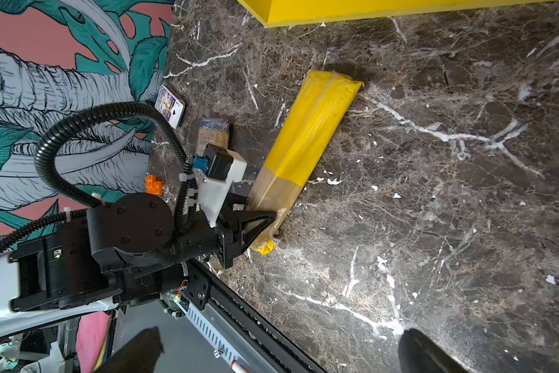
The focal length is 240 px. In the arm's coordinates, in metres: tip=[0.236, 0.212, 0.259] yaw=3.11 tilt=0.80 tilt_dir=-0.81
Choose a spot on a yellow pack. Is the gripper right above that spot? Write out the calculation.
Yellow pack: at (312, 132)
Where the gripper would land: (398, 260)
Error right in the image ~ -0.094 m
Error up in the image ~ 0.155 m
Image right, in the arm's axes = (cos(yaw), sin(yaw)) = (cos(3.11), sin(3.11)) = (-1.000, 0.032)
Image up, in the arm's axes = (-sin(yaw), cos(yaw)) = (-0.032, -1.000)
Move = error right * image right + error up * image up = -0.094 * (-1.000, 0.032) + 0.155 * (-0.032, -1.000) = (0.089, -0.158) m
Goal = tip + move = (0.236, 0.212) + (0.089, -0.158) = (0.325, 0.054) m
Length of the move = sqrt(0.089**2 + (-0.158)**2) = 0.181 m
Lined up (within 0.02 m)? 0.181 >= 0.02, so no
